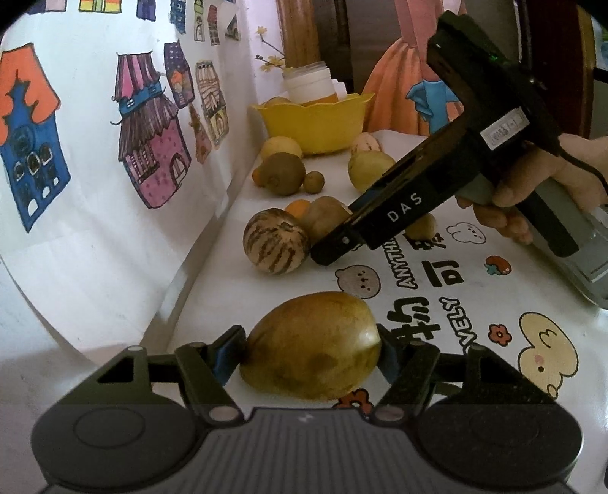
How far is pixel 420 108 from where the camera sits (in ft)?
2.329

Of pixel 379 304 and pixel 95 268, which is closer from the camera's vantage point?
pixel 95 268

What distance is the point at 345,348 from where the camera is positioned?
109 mm

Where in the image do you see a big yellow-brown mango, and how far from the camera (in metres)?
[312, 348], 0.110 metres

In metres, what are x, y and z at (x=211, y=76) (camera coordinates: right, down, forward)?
(-0.108, -0.212, 0.255)

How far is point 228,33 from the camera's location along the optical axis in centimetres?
30.5

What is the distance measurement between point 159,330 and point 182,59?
0.732 feet

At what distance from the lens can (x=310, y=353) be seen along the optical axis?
0.110 m

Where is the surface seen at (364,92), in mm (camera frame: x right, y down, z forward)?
(167, -493, 695)

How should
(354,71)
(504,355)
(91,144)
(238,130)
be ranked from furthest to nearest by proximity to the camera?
(354,71) → (238,130) → (504,355) → (91,144)

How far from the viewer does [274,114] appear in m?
0.401

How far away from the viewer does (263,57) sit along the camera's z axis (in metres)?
0.432

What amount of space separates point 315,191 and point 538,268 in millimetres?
262

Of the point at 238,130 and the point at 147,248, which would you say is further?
the point at 238,130

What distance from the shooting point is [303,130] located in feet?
1.339

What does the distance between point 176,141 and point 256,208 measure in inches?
5.63

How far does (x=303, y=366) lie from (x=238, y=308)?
9.8 centimetres

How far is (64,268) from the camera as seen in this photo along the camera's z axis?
87mm
